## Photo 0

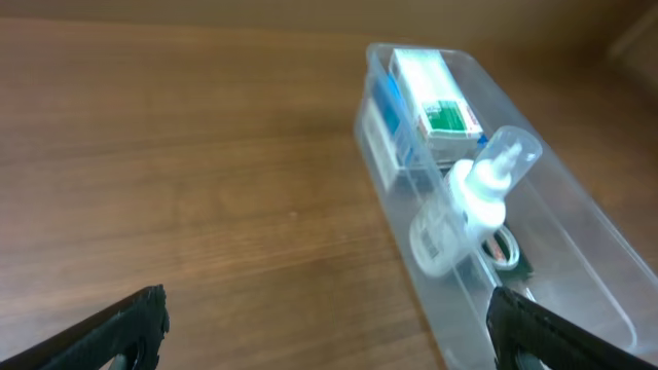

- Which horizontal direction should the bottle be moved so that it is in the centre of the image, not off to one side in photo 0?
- left
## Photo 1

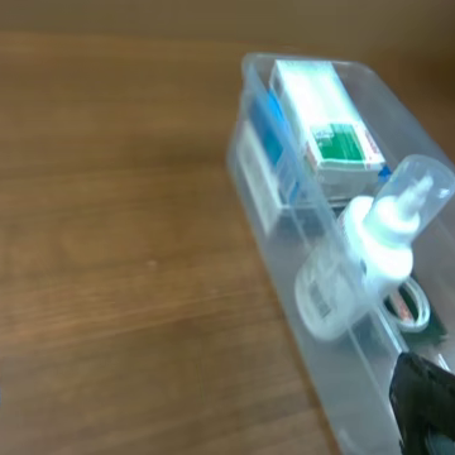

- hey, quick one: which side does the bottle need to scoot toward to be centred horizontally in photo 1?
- left
